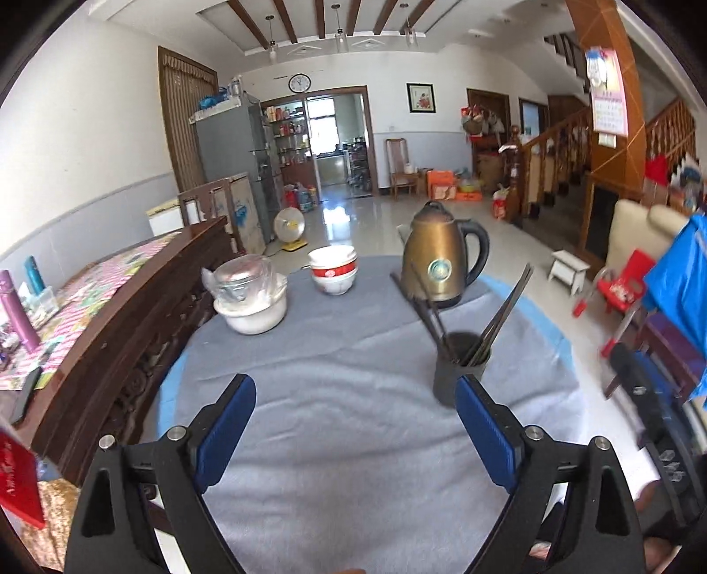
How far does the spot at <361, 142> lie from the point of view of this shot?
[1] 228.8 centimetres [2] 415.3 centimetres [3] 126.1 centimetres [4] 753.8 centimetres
2
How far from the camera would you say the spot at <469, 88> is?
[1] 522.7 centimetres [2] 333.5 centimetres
2
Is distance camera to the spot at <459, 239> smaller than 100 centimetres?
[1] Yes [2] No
1
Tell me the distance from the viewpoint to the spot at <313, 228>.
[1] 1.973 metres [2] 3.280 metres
2
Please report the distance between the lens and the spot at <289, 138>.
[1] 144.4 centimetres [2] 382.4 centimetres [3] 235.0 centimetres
2
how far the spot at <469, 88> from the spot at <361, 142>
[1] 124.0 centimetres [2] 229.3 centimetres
2
